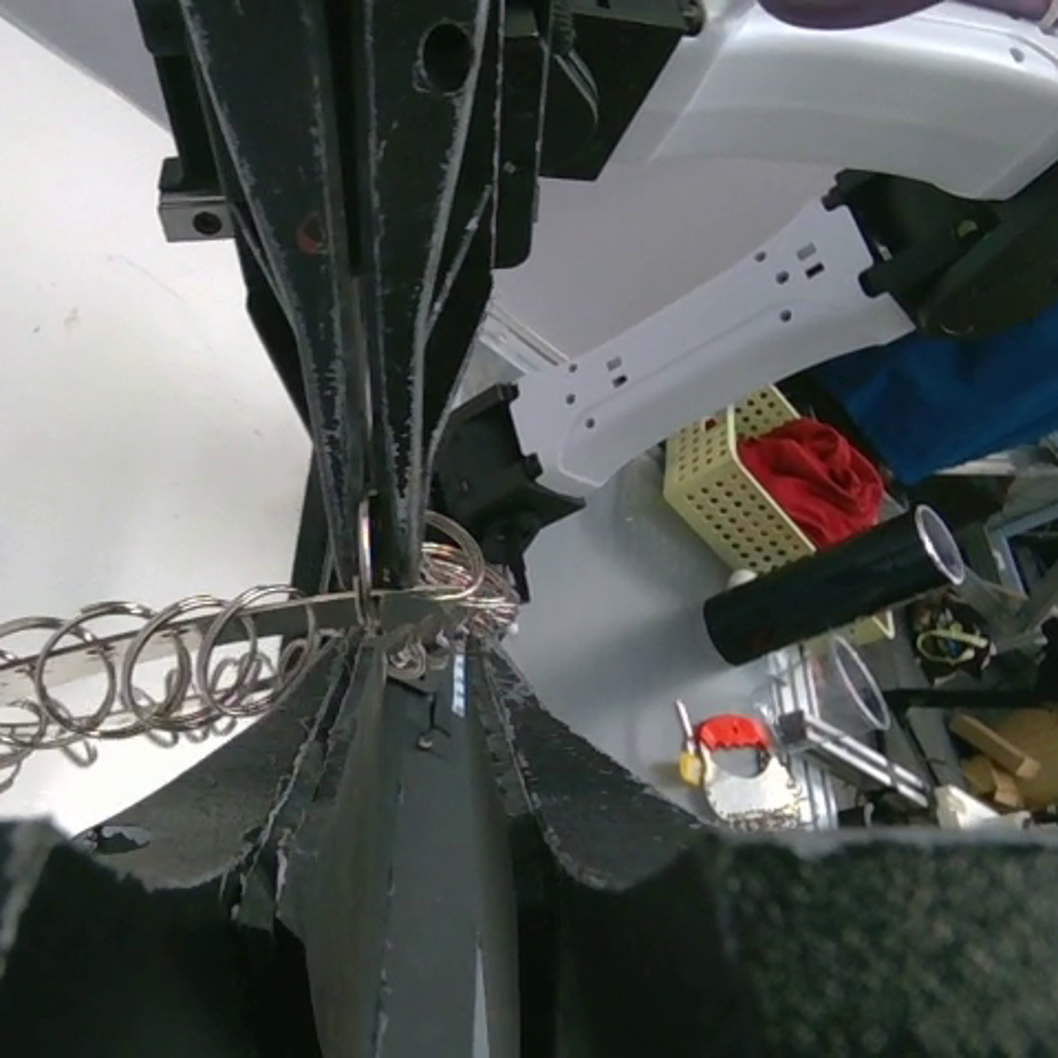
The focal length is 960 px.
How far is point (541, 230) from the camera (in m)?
0.81
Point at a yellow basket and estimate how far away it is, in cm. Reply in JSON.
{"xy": [717, 497], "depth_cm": 89.5}
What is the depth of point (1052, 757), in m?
3.49
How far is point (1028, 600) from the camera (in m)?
3.30
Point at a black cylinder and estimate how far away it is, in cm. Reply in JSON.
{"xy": [893, 563], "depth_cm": 76.9}
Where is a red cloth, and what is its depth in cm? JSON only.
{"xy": [803, 461], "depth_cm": 99.4}
